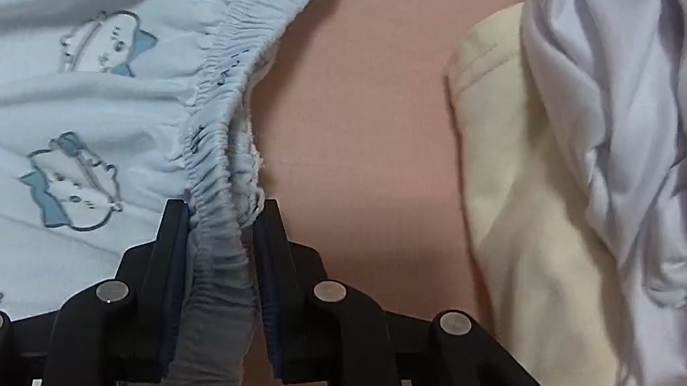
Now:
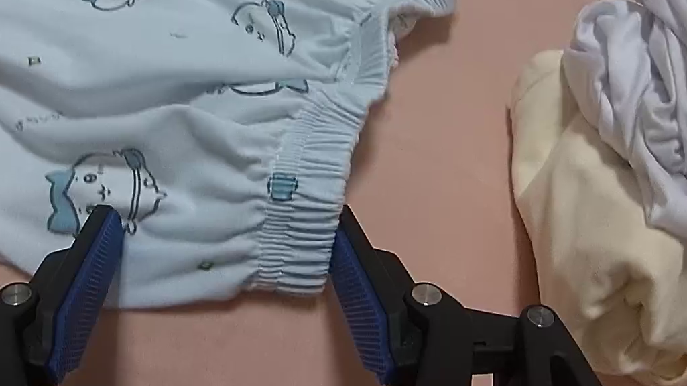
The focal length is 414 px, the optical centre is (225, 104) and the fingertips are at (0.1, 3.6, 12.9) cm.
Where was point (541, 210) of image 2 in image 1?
[502, 294]
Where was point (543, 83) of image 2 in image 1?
[497, 74]
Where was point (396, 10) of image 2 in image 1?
[244, 70]
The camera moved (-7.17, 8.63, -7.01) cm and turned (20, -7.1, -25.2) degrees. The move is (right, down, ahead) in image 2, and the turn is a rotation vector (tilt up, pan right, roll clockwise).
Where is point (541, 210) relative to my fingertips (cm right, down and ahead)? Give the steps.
In image 1: (502, 294)
Lens distortion: too large to triangulate
Depth ≈ 13.6 cm
Right of the camera ≈ 13.7 cm
Down from the camera ≈ 4.6 cm
Offset = (right, down, depth) - fingertips = (13.7, 4.6, 13.6) - (0.1, 3.6, 12.9) = (13.6, 1.0, 0.7) cm
If I closed now, would that point be between the fingertips? no
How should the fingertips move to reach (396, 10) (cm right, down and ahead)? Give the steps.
In image 1: (244, 70)
Lens distortion: large, but it mostly cancels out here
With the camera's turn undone = (244, 70) rotated by (-20, 7.1, 25.2) degrees = (277, 237)
Shift in y = 237 - 10 = 227 px
Pixels from centre = 237 - 104 = 133 px
Depth = (focal length × move down - pixels from centre × move ahead) / shift = (414 × 8.63 - 133 × (-7.01)) / 227 = (3572.82 - (-932.33)) / 227 = 4505.15 / 227 = 19.8 cm
Right of the camera ≈ 8.9 cm
Down from the camera ≈ -4.9 cm
Offset = (right, down, depth) - fingertips = (8.9, -4.9, 19.8) - (0.1, 3.6, 12.9) = (8.8, -8.5, 6.9) cm
If I closed now, would that point be between the fingertips? no
